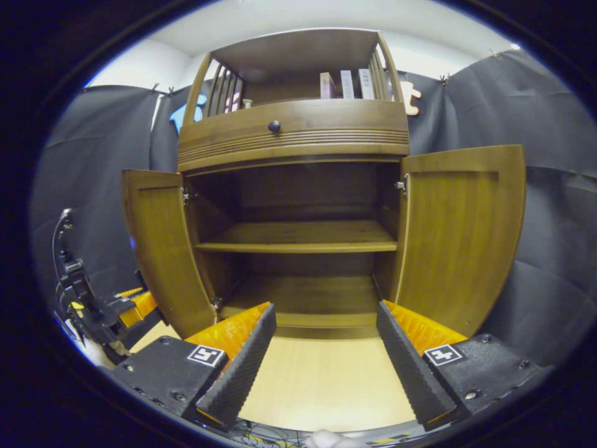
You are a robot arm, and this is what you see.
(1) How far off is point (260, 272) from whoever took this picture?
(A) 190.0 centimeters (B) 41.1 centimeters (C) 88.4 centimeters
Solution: C
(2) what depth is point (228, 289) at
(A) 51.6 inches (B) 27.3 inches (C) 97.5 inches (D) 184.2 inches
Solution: B
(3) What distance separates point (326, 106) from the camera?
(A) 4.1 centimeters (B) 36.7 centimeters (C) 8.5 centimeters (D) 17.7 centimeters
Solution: B
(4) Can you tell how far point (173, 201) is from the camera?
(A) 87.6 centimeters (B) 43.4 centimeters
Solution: B
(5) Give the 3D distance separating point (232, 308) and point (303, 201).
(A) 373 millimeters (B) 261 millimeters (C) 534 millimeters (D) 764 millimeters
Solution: C
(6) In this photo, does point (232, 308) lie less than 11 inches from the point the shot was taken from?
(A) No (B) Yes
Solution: A
